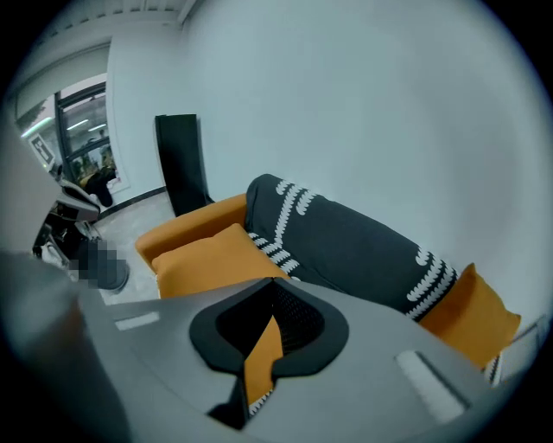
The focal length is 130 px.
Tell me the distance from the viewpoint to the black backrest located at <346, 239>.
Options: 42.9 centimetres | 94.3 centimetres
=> 42.9 centimetres
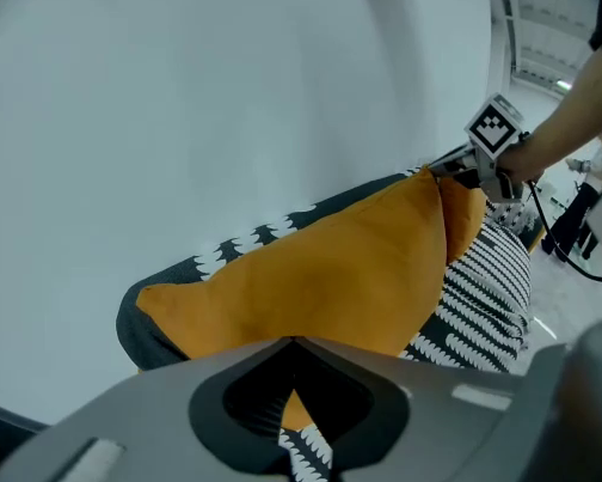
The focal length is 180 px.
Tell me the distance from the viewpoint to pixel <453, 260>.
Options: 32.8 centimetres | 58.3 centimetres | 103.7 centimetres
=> 58.3 centimetres
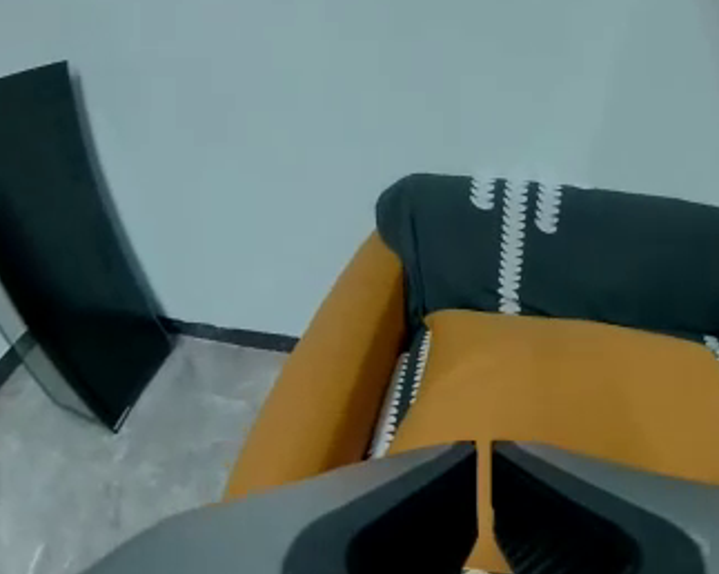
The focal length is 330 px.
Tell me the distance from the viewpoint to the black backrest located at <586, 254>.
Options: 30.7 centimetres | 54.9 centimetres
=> 54.9 centimetres
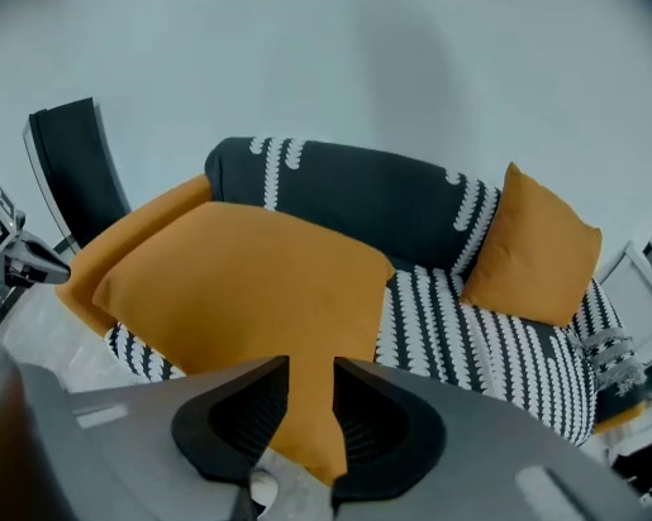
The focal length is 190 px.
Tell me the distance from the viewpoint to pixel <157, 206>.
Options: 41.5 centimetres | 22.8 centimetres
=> 41.5 centimetres
